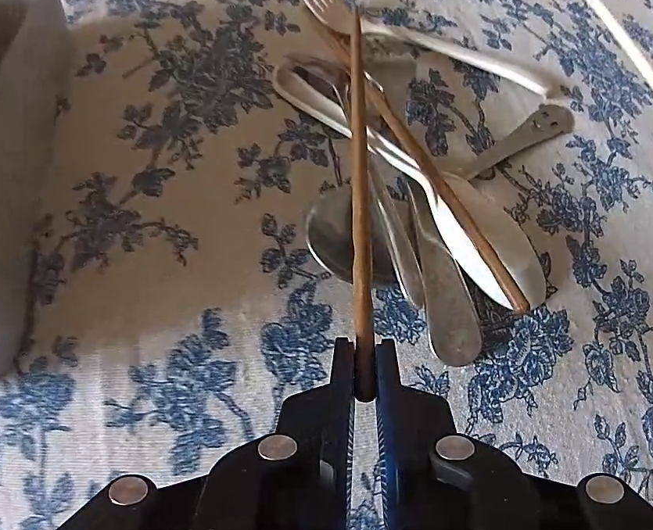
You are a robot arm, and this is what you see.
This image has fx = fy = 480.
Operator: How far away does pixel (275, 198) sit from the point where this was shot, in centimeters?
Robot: 18.7 cm
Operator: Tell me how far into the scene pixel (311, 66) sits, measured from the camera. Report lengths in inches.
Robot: 8.6 in
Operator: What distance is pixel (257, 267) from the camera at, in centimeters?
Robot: 17.4 cm
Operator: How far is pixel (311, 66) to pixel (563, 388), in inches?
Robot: 7.1 in
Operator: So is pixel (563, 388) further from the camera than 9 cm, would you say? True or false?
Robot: true
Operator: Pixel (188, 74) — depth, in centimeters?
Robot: 21.9 cm
